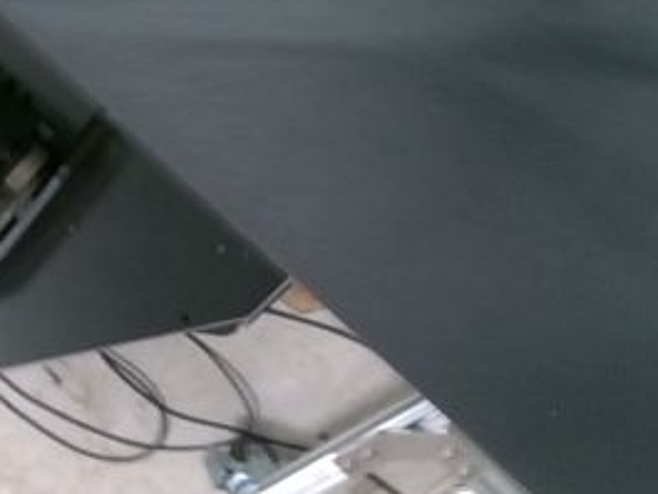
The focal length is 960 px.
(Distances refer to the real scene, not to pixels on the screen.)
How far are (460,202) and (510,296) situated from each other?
0.067 feet

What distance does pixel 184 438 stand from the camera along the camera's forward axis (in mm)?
1452

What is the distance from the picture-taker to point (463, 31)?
0.161 m

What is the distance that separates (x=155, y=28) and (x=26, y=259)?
2.577 feet

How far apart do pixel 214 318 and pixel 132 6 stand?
2.559ft

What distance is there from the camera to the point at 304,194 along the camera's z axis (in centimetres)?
17.7

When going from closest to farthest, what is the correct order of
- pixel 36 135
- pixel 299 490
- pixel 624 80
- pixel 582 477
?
pixel 624 80 < pixel 582 477 < pixel 36 135 < pixel 299 490

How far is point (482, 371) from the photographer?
18.8 centimetres

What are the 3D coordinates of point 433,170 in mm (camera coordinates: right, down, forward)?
(17, -13, 172)

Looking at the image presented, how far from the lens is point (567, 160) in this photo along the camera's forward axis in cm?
16.8

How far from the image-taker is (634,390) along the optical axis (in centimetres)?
18.5

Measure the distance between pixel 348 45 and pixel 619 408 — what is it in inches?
3.31

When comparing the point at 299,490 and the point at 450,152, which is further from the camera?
the point at 299,490

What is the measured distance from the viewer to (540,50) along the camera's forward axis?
0.161 meters

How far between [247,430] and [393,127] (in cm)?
129.5

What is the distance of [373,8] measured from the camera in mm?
161

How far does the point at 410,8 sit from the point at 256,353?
1219 millimetres

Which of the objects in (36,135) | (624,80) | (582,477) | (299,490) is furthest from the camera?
(299,490)

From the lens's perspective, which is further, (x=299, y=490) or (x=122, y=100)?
(x=299, y=490)

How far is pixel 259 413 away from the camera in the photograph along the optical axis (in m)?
1.406

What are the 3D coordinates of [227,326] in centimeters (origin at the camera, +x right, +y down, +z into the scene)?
(-10.2, 7.9, 95.7)

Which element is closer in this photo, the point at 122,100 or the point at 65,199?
the point at 122,100

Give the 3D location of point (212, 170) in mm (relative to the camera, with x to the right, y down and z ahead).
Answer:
(-22, -14, 177)
